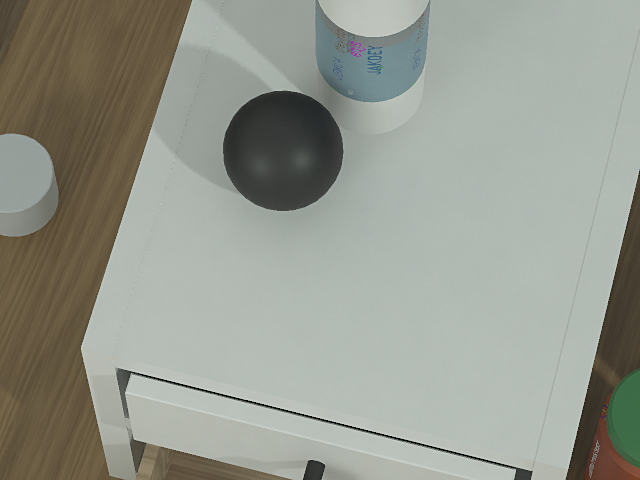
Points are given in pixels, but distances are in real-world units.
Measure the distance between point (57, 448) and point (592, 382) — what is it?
33.1 centimetres

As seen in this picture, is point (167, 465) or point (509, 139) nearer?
point (509, 139)

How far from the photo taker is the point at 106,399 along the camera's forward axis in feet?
4.90

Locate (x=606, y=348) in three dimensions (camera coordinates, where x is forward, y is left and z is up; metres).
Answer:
(1.656, -0.178, -0.067)

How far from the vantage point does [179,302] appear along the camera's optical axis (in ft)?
4.71

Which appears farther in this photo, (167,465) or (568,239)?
(167,465)

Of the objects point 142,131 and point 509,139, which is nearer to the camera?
point 509,139

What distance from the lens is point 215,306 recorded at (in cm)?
143.6

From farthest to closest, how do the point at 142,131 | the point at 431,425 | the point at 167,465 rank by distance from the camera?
1. the point at 142,131
2. the point at 167,465
3. the point at 431,425

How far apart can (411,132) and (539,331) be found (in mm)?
136

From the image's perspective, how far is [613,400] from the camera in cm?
150.5

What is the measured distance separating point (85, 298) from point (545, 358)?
0.36 meters

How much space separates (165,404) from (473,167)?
0.21 meters

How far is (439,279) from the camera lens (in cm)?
144.2

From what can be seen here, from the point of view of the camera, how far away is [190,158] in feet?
4.83

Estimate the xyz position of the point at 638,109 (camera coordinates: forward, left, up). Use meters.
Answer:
(1.482, -0.177, 0.072)

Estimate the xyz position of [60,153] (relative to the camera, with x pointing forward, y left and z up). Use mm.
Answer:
(1709, 166, 55)

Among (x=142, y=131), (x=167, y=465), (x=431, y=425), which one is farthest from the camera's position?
(x=142, y=131)

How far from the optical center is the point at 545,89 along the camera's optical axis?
1.49 metres

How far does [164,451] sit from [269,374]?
169 millimetres

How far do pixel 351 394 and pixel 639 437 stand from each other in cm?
18.3

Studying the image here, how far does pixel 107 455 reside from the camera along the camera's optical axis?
1587mm

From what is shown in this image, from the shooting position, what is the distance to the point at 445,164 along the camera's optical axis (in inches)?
57.85
